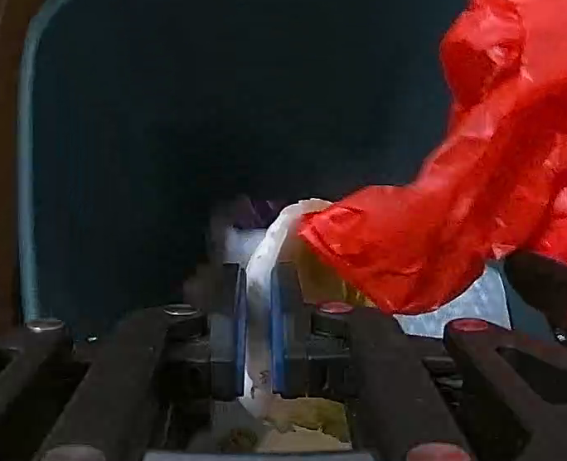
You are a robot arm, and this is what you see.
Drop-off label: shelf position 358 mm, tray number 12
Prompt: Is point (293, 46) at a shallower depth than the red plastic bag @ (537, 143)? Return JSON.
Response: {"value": false}

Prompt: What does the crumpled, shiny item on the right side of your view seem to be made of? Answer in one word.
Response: Plastic

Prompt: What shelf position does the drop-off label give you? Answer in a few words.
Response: 358 mm

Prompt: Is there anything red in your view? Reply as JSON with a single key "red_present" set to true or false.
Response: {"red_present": true}

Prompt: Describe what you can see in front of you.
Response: You are looking into a dark bin with a pale, curved object between your gripper's fingers. A crumpled, shiny red bag or wrapper stretches in from the right. Other items, some white and some yellowish, lie at the bottom and are partly hidden by the gripper.

